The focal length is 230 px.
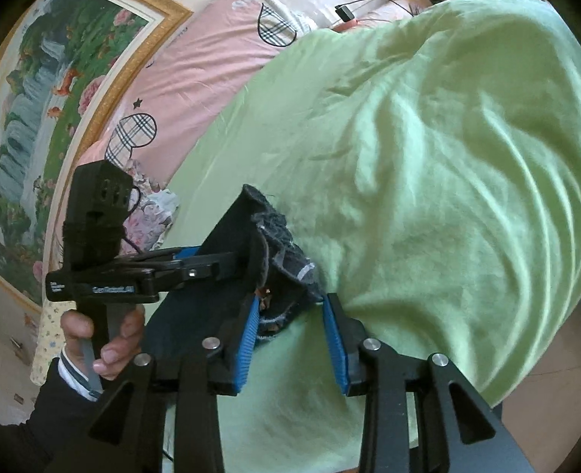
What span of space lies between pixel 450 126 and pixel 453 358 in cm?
11.6

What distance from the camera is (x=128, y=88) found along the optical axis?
571 mm

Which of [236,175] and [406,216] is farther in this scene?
[236,175]

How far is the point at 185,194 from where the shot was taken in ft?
1.85

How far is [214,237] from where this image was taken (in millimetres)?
180

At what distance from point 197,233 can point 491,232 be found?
36.5 cm

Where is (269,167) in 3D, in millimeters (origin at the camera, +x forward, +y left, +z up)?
(254, 23, 78)

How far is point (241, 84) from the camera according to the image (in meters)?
0.56

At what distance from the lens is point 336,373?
7.6 cm

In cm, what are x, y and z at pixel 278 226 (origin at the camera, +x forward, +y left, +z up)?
(14.5, 0.8, 0.6)

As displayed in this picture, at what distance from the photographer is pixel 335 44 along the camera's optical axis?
37.0 cm

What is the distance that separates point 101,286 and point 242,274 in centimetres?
10.0

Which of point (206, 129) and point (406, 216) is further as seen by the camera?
point (206, 129)

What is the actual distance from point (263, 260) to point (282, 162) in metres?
0.13

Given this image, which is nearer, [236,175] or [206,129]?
[236,175]

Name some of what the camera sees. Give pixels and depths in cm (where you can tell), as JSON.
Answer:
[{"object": "floral pillow", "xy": [149, 217], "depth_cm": 56.6}, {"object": "pants", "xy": [277, 263], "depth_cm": 12.3}, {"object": "pink quilt", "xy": [202, 65], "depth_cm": 52.0}, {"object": "gold-framed painting", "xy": [65, 84]}]

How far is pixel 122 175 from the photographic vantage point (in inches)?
6.52

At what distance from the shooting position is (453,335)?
66mm
